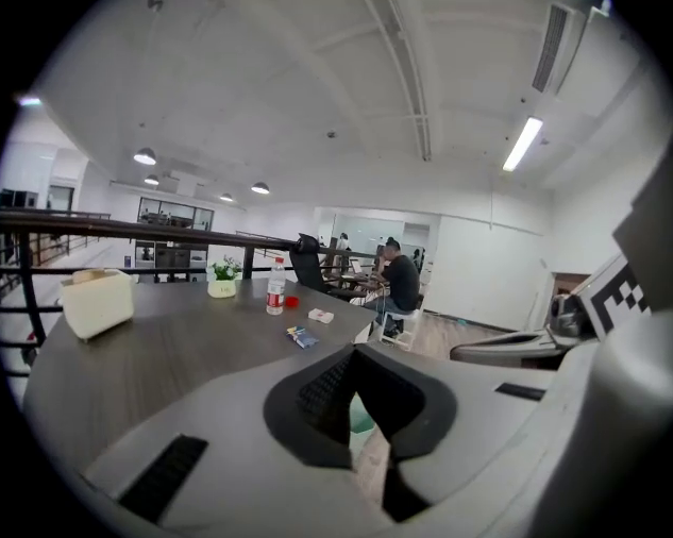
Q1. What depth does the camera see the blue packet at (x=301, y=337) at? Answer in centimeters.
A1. 46.2 cm or so.

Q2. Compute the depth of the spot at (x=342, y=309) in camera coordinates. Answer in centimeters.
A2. 77.3 cm, roughly.

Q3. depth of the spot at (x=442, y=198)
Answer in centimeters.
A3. That's 263.2 cm.

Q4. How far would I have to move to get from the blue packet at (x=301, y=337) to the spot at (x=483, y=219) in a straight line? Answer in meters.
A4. It's about 3.597 m.

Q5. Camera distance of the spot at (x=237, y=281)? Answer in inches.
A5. Its depth is about 34.3 in.

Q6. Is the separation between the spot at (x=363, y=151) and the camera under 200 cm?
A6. nope

